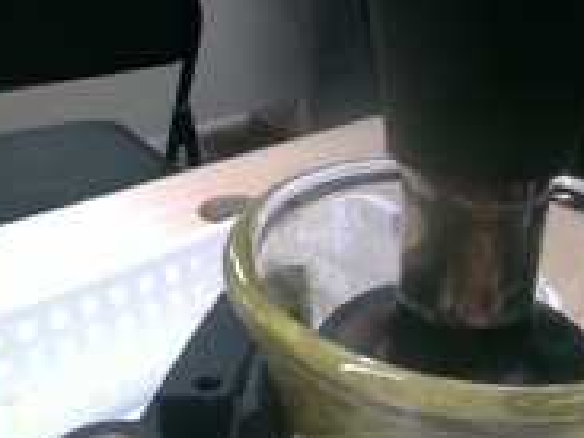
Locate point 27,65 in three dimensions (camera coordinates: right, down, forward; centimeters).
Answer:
(-34.4, -19.9, 98.7)

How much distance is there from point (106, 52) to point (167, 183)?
0.51 meters

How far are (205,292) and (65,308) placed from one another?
0.07 m

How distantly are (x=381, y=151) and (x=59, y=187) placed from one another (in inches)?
24.76

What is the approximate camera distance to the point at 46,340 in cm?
31.9

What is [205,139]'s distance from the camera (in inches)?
78.27

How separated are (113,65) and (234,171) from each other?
0.52 metres

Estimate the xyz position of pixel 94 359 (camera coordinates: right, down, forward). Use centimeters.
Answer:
(-9.2, 6.7, 33.6)

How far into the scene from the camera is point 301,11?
66.69 inches

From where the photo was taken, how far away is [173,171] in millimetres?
1200

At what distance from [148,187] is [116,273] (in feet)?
0.89

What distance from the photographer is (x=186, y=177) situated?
0.61m

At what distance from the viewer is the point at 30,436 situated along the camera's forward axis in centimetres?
32.7

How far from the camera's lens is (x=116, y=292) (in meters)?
0.33

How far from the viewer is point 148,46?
108.1 cm

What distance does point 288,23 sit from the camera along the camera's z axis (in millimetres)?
1959

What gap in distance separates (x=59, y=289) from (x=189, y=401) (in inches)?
10.28

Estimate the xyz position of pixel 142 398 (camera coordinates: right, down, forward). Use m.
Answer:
(-0.074, 0.091, 0.355)
